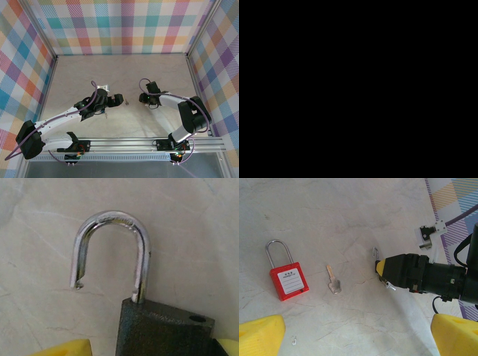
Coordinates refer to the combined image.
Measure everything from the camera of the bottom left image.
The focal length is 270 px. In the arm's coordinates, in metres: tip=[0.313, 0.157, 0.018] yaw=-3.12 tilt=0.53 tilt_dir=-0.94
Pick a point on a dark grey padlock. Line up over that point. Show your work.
Dark grey padlock: at (164, 351)
Where the gripper would land: (152, 353)
Offset right in the image ≈ 0.005 m
Offset up in the image ≈ 0.003 m
Image right, in the arm's axes = (cos(yaw), sin(yaw)) = (cos(-3.12), sin(-3.12)) = (-1.000, -0.022)
Image up, in the arm's axes = (-sin(yaw), cos(yaw)) = (0.022, -1.000)
Move = offset right × image right + offset up × image up = 0.005 × (-1.000, -0.022) + 0.003 × (0.022, -1.000) = (-0.005, -0.003) m
Target = tip + move = (0.313, 0.157) + (-0.005, -0.003) = (0.308, 0.154) m
Distance to move = √((-0.005)² + (-0.003)²) = 0.006 m
Already lined up (within 0.02 m)? 0.006 < 0.02, so yes
